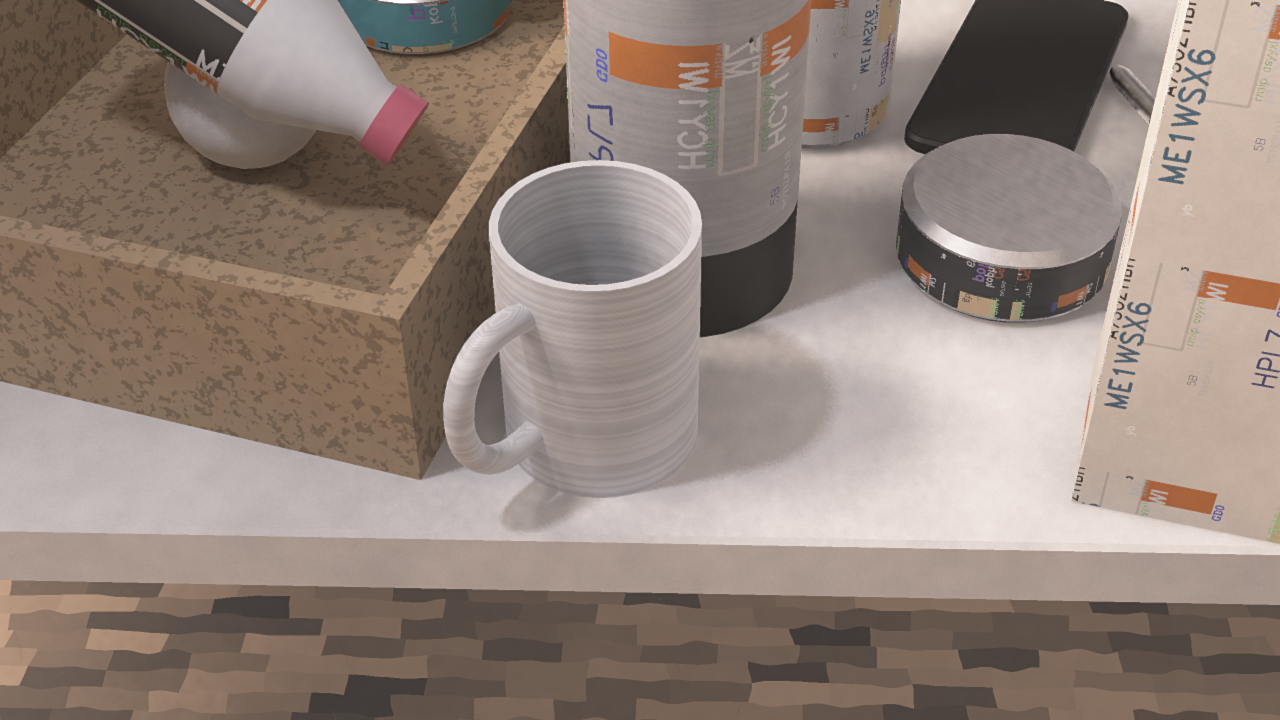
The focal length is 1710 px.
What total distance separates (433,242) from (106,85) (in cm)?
28.2

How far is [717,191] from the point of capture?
0.613 m

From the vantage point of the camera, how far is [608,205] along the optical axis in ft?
1.948

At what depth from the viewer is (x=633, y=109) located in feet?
1.946

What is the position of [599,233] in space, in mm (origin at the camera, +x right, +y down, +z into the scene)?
(-14, -45, 602)

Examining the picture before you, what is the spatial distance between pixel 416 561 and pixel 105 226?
0.223 metres

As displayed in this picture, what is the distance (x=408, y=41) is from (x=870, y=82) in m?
0.217

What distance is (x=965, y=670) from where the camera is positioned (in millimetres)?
1611

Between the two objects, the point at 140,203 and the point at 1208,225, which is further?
the point at 140,203

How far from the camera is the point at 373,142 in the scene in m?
0.663

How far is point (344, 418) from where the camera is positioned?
1.951 feet

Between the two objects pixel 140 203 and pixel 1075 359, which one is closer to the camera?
pixel 1075 359

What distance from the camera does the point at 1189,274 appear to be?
1.698ft

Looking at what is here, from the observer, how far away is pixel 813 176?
735 mm

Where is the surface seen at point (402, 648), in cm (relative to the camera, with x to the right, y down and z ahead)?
(-22.7, 27.6, 163.6)

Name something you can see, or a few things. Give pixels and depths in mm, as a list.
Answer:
- bottle (277, 63): 640 mm
- mug (588, 344): 549 mm

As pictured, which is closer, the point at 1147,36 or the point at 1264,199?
the point at 1264,199

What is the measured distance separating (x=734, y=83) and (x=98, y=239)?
224mm
